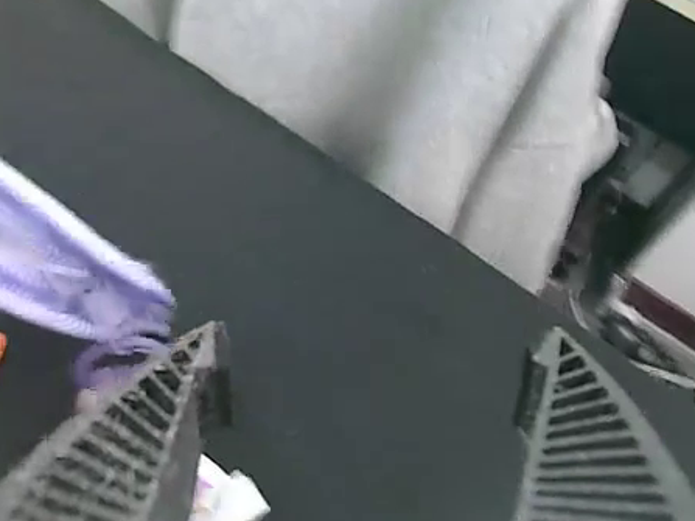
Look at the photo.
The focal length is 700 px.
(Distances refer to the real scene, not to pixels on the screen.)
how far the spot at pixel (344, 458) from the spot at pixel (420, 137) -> 27.3cm.
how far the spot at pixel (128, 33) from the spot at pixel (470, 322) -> 31.3cm.
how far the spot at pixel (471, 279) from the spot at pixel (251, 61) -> 23.9cm.
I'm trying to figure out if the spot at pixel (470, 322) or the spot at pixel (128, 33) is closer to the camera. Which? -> The spot at pixel (470, 322).
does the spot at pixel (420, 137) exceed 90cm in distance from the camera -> Nope.
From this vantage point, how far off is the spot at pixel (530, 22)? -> 46.6cm.
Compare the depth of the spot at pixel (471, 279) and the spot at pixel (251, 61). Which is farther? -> The spot at pixel (251, 61).
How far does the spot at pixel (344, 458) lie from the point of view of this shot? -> 31.7cm.
